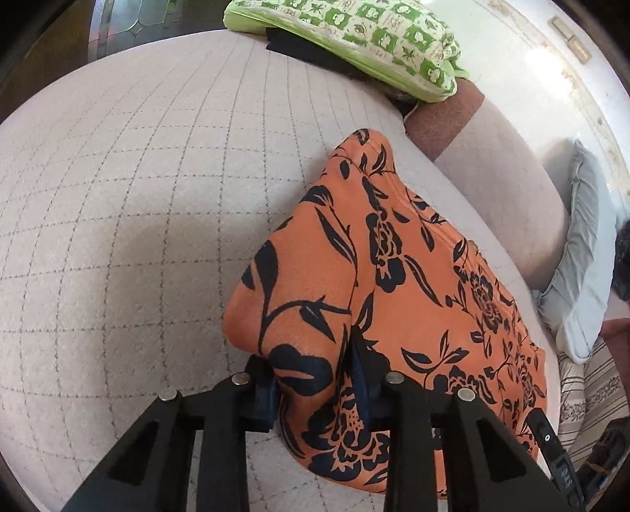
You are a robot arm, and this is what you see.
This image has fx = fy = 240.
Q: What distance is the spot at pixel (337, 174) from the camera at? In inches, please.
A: About 5.6 inches.
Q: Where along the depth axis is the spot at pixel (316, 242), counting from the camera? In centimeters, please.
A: Approximately 10.2 centimeters.
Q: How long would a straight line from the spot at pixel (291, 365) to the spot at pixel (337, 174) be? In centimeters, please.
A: That's roughly 11.5 centimeters.
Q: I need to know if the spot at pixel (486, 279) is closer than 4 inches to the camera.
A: no
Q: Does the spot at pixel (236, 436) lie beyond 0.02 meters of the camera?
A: yes
